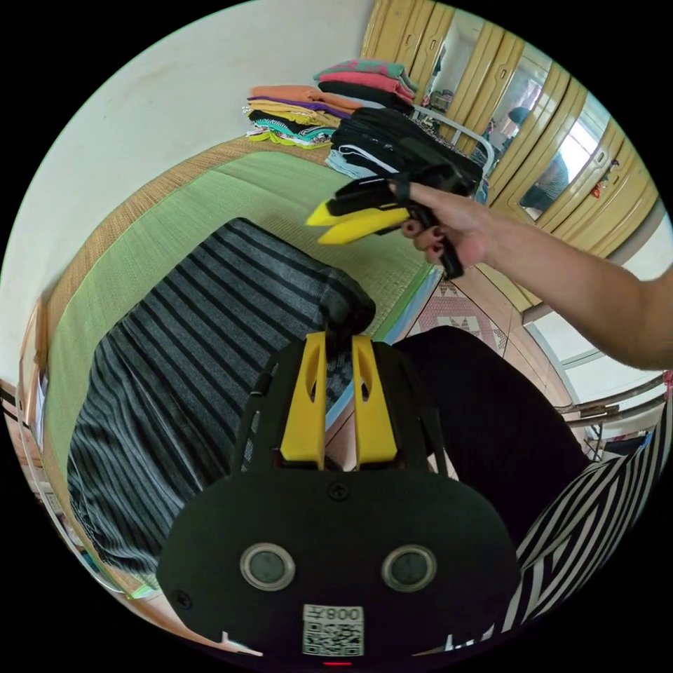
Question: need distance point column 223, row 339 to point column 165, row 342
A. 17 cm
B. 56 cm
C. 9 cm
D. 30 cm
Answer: C. 9 cm

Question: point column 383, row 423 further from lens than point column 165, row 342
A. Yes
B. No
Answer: B. No

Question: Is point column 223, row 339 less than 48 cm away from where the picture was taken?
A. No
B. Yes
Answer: B. Yes

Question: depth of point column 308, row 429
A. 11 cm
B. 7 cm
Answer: B. 7 cm

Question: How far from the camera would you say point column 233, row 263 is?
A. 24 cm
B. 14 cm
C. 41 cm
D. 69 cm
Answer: A. 24 cm

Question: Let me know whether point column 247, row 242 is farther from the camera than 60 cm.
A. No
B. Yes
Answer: A. No

